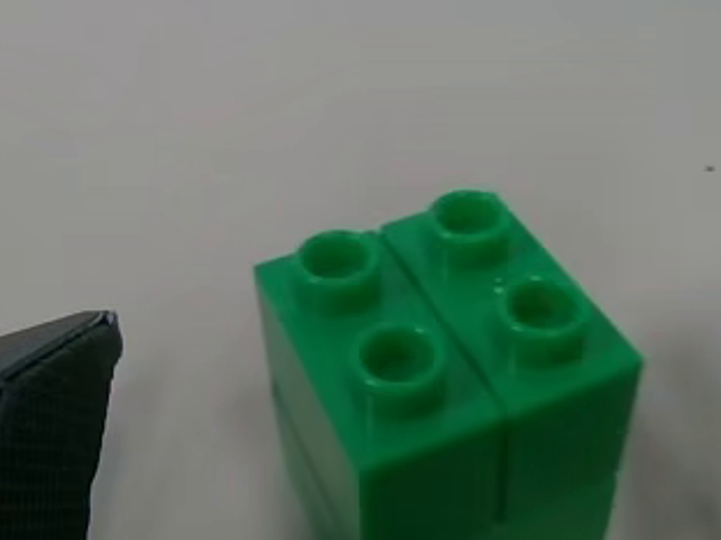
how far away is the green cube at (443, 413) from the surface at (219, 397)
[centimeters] approx 4.9 centimeters
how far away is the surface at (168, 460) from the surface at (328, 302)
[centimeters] approx 4.0 centimeters
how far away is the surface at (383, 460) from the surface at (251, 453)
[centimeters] approx 4.2 centimeters
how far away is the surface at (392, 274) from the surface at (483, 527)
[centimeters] approx 3.0 centimeters
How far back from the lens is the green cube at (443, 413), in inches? Roughly 3.6 inches from the viewpoint.
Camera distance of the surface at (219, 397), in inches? Its depth is about 5.1 inches.
